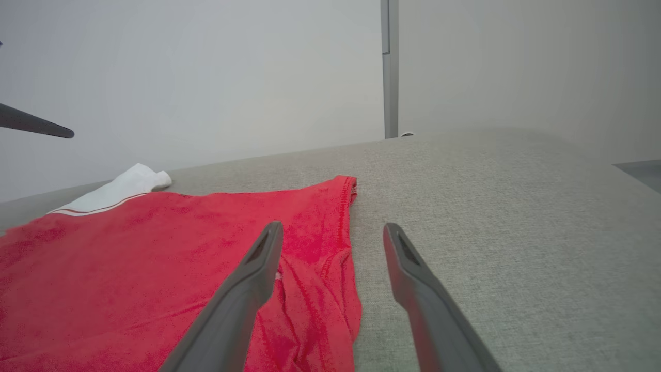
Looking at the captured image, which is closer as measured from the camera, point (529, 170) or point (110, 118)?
point (529, 170)

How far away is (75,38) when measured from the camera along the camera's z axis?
451 mm

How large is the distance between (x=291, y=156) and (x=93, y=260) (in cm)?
23.9

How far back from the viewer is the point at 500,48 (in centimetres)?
52.2

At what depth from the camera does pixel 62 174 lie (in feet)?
2.002

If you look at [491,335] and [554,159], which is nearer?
[491,335]

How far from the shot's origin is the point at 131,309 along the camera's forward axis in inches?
7.18

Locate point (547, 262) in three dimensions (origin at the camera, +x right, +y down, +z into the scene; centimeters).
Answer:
(15.1, 5.3, 17.1)

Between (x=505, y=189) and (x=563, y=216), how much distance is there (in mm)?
49

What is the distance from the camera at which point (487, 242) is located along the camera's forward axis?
0.190m

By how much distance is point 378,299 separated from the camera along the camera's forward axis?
0.165 m

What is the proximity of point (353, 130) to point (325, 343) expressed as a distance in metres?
0.508

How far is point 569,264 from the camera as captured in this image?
0.551 feet

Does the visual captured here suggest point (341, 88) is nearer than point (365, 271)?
No

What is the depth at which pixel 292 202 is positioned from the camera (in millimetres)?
243

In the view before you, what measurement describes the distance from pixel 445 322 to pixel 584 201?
25.3cm

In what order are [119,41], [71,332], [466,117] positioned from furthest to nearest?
[466,117] → [119,41] → [71,332]

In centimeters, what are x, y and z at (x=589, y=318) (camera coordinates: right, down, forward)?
(15.1, 7.7, 13.9)

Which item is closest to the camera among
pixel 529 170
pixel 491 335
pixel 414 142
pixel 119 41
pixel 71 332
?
pixel 491 335

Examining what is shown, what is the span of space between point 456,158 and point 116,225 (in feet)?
1.282

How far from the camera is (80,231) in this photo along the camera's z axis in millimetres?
272

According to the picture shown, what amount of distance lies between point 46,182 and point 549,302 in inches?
38.85

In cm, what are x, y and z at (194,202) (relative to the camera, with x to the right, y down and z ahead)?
(-14.7, 1.9, 27.6)
